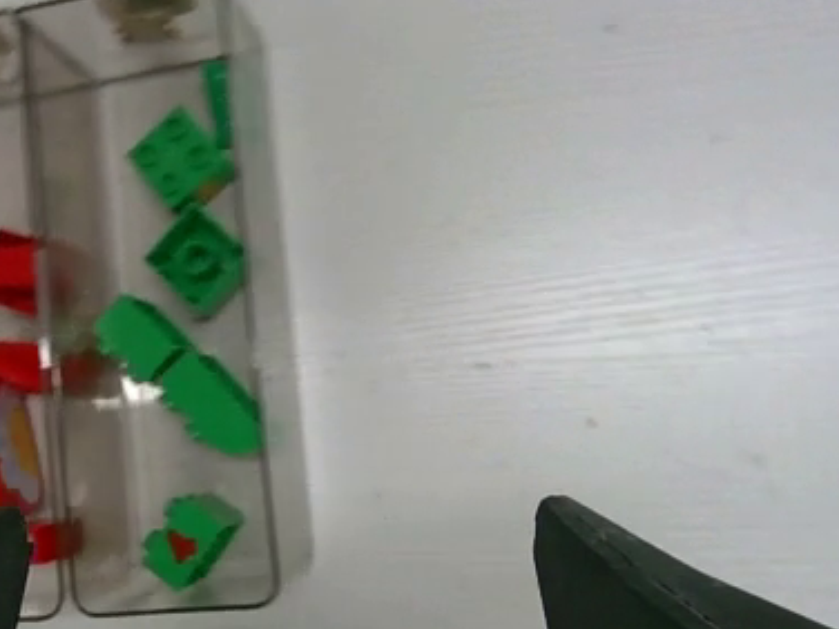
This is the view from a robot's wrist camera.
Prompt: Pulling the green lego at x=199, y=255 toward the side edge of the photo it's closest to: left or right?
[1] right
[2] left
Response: [2] left

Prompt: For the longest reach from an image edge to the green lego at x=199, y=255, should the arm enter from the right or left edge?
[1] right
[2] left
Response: [1] right

